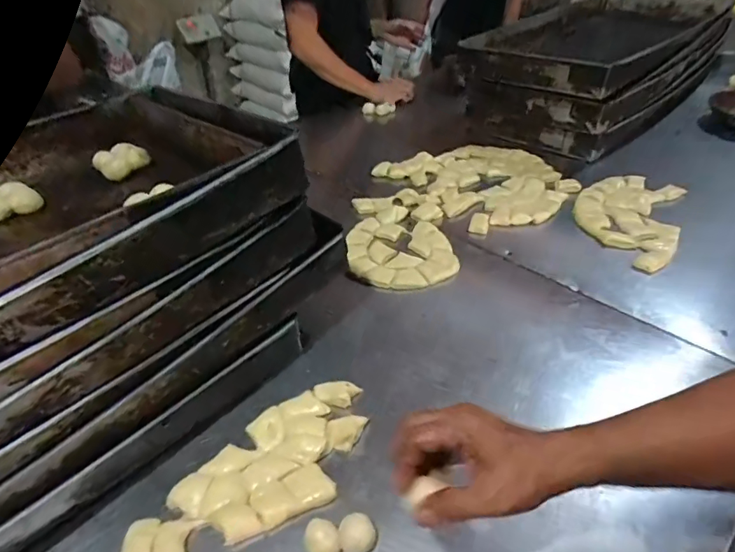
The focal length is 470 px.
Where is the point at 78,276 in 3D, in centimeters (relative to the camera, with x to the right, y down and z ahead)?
(-23.3, 0.1, 38.2)

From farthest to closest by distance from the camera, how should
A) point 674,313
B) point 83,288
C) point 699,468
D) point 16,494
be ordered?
point 674,313, point 16,494, point 83,288, point 699,468

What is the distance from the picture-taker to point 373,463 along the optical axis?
1.689 feet

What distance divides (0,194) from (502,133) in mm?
972

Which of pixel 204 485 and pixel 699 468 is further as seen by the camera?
pixel 204 485

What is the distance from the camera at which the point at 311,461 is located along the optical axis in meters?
0.515

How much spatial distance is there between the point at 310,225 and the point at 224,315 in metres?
0.140

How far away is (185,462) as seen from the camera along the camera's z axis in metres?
0.537

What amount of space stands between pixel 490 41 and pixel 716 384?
92.4cm

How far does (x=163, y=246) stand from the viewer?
0.423 meters

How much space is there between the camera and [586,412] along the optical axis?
1.836 feet

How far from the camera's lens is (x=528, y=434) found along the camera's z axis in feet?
1.114

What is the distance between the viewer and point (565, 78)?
93.5cm

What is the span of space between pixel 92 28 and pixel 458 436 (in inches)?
88.85

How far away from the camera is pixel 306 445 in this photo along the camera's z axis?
0.528 m

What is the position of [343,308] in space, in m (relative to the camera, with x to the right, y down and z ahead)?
(-0.034, 0.047, 0.674)

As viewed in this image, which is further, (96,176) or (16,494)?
(96,176)

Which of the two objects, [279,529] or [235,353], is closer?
[279,529]

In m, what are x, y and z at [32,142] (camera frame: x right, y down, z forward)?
(-0.445, -0.177, 0.629)

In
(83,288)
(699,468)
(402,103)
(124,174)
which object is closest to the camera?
(699,468)

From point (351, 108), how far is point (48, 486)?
111.1 cm

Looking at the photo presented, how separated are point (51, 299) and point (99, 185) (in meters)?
0.258

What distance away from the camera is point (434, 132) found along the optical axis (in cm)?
129.5
